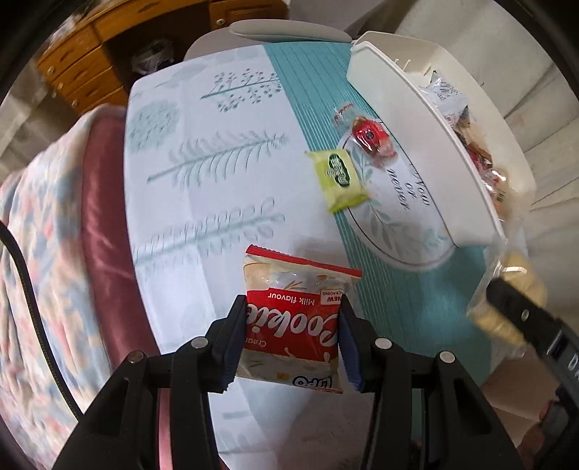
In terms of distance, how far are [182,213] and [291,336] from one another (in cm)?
16.7

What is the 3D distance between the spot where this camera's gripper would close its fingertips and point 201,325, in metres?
0.110

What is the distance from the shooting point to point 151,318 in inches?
7.29

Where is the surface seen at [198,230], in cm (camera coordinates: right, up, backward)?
(-8.7, 1.5, -20.3)

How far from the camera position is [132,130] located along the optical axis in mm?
209

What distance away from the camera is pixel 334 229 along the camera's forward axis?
218 mm

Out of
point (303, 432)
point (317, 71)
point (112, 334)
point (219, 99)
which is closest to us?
point (303, 432)

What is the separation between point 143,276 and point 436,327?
338 mm

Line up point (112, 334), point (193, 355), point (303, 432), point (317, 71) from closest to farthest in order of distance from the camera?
point (193, 355)
point (303, 432)
point (317, 71)
point (112, 334)

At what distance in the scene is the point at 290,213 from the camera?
216 millimetres

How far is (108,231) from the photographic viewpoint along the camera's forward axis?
0.349 m

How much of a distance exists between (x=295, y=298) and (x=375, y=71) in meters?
0.272

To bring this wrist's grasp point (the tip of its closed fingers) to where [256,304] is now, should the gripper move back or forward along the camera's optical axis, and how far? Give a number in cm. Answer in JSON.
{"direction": "back", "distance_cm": 2.4}

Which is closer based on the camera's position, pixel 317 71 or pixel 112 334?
pixel 317 71

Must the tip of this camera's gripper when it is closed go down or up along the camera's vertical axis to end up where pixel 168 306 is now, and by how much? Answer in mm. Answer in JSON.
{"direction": "down", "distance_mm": 25}

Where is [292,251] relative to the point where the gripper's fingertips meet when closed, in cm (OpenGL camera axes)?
(0.5, 3.0, -8.0)

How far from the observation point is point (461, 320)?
0.224 meters

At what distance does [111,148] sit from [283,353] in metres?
0.587

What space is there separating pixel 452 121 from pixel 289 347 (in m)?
0.299

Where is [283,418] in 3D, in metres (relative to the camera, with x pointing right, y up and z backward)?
(-0.005, -0.182, -0.184)

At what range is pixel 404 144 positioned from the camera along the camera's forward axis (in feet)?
0.771

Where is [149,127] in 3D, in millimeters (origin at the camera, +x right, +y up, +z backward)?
(-175, 148, -212)

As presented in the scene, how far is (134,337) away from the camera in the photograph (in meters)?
0.337

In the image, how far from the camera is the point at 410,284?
8.69 inches

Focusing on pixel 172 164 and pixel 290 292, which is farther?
pixel 172 164

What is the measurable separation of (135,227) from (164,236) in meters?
0.040
